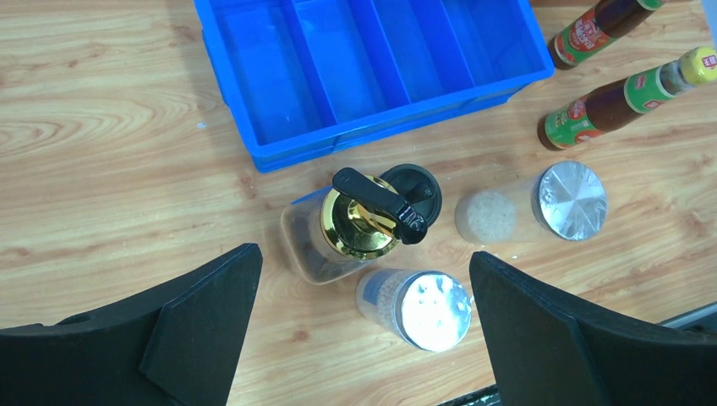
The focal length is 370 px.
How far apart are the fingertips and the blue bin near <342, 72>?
approx 336 mm
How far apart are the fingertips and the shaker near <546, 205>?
approx 212 mm
